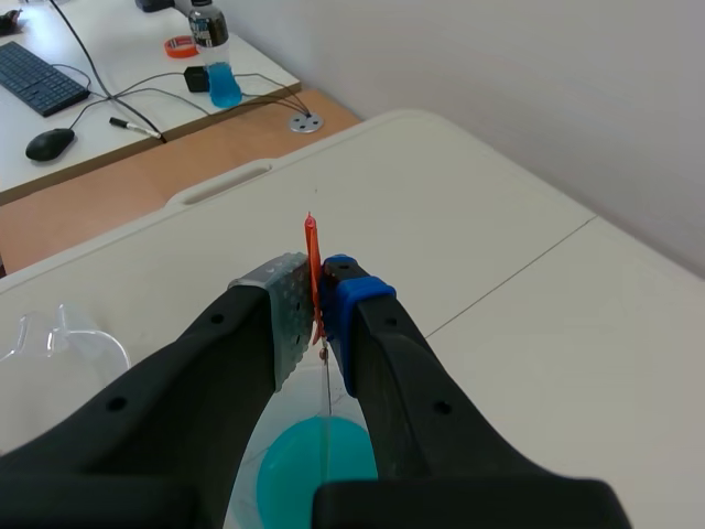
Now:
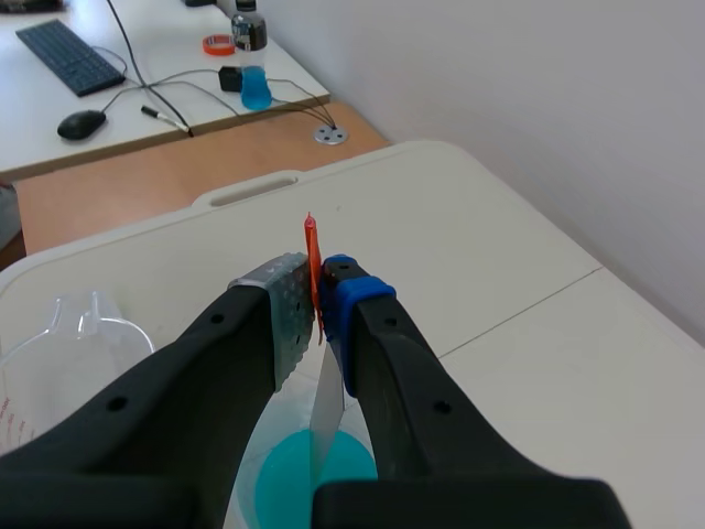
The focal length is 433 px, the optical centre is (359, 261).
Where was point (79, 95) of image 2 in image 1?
[45, 115]
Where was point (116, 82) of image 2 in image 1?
[80, 97]
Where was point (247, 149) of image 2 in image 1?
[222, 148]
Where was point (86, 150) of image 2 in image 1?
[58, 169]
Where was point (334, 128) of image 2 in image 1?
[308, 115]
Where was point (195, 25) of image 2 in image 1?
[155, 30]
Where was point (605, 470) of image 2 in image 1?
[622, 422]
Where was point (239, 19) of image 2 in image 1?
[196, 15]
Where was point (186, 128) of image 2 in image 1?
[158, 134]
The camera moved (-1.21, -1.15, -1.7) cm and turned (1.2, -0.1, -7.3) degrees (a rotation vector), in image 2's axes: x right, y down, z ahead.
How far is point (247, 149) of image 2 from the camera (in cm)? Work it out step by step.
Same point in image 1: (222, 148)
Lens distortion: small
Without the rotation = (222, 148) rotated by (-1.2, 0.1, 7.3) degrees = (238, 141)
Parallax in x = 238 − 247 = -9 px, too small to triangulate
Depth by eye ≈ 87.9 cm
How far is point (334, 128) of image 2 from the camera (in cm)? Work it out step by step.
Same point in image 1: (308, 115)
Lens distortion: small
Without the rotation = (308, 115) rotated by (-1.2, 0.1, 7.3) degrees = (327, 120)
Parallax in y = 120 − 128 = -8 px, too small to triangulate
Depth by eye ≈ 94.4 cm
